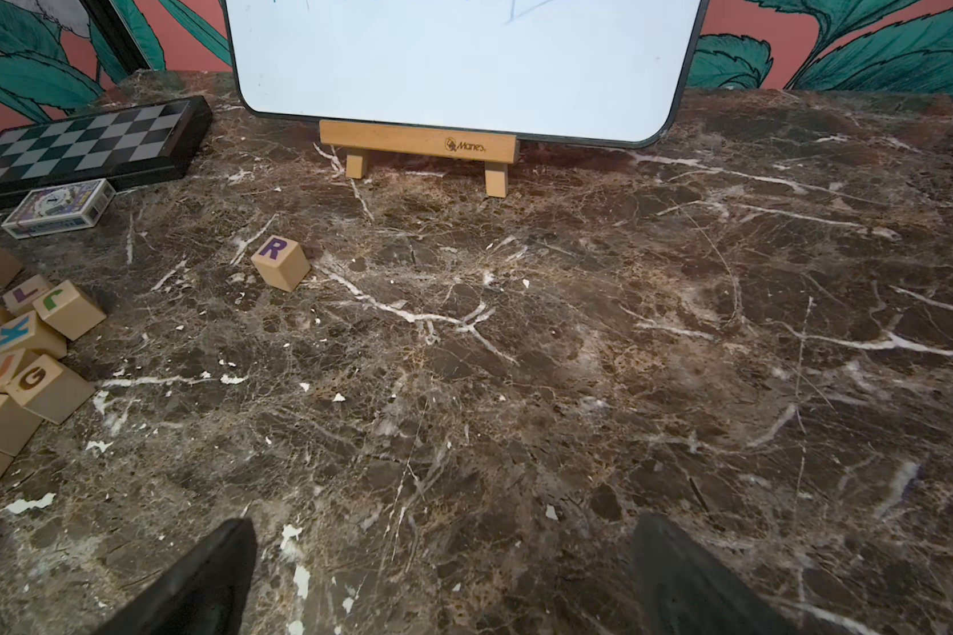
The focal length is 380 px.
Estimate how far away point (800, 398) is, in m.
0.23
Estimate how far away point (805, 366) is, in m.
0.24
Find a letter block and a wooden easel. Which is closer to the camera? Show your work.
Letter block: pixel (281, 261), depth ~ 31.2 cm
Wooden easel: pixel (365, 138), depth ~ 36.6 cm
Depths: 31.2 < 36.6
Closer: letter block
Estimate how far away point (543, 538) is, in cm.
20.5
